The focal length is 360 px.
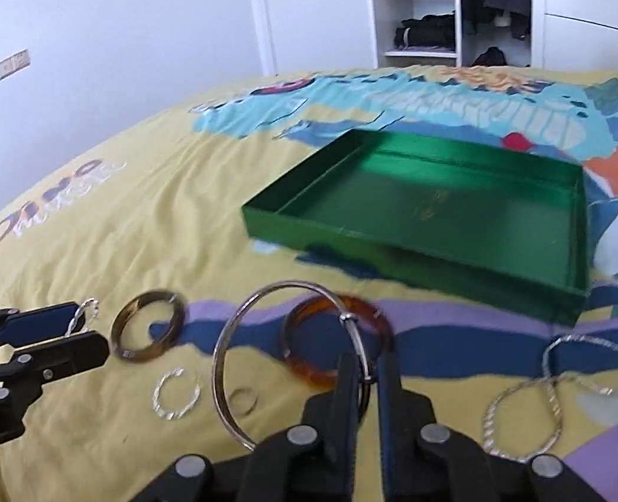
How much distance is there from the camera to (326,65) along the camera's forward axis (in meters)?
2.245

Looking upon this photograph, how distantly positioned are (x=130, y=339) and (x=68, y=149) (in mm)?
1751

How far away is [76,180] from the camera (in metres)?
0.693

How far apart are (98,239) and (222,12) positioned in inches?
90.01

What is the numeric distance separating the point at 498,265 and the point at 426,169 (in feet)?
0.597

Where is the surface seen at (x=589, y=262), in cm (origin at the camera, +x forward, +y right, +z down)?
(20.4, 20.0, 0.7)

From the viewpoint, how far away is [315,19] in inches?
81.41

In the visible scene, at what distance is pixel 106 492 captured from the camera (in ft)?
0.572

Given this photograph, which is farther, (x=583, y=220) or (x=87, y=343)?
(x=583, y=220)

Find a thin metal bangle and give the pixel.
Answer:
(222, 342)

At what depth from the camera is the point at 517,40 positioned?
1303 millimetres

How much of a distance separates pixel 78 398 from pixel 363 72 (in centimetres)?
108.2

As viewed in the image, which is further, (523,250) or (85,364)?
(523,250)

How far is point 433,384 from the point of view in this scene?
200 mm

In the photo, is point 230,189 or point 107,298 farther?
point 230,189

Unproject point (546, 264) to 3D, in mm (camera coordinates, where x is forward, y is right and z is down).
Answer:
(253, 194, 10)

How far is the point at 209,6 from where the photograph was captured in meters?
1.937

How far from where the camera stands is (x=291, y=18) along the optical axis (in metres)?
2.142
